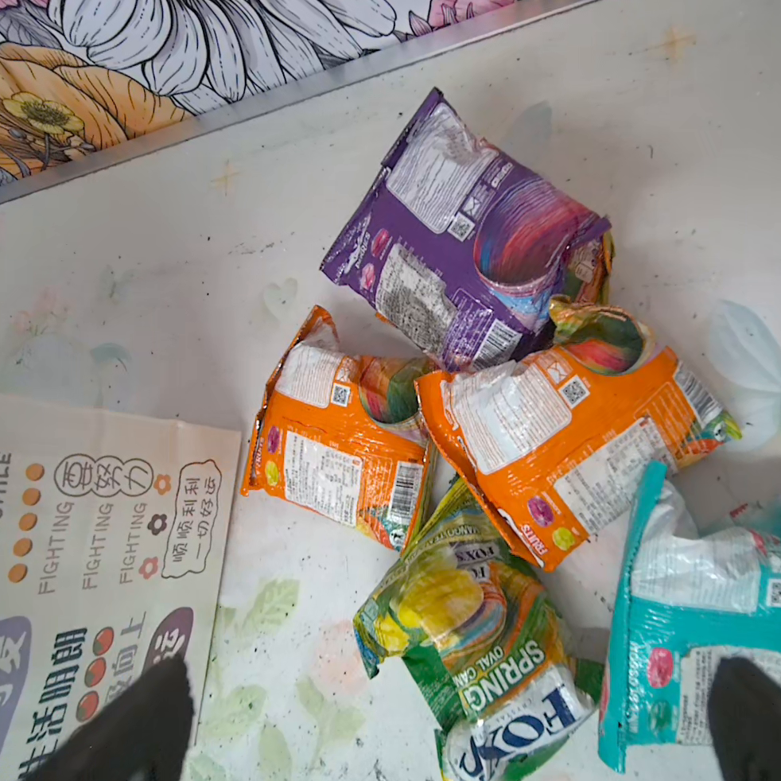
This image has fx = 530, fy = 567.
If both were the same real size, which would look bigger in the photo: the orange packet at (340, 452) or the teal packet at (780, 591)? -> the teal packet
In a horizontally flipped copy of this photo, which side of the orange packet at (340, 452) would the purple packet at (462, 240) be on: right or left? -> left
Slicing the image top to bottom at a point between the purple packet at (462, 240) and the orange packet at (340, 452), would the purple packet at (462, 240) be in the left or right half? -> right
From the camera's view, which way, right or left, would the teal packet at (780, 591) need to slide to meet the gripper? -> left
To line up the gripper with the teal packet at (780, 591), which way, right or left, should the gripper be moved in the camera's view? -> right
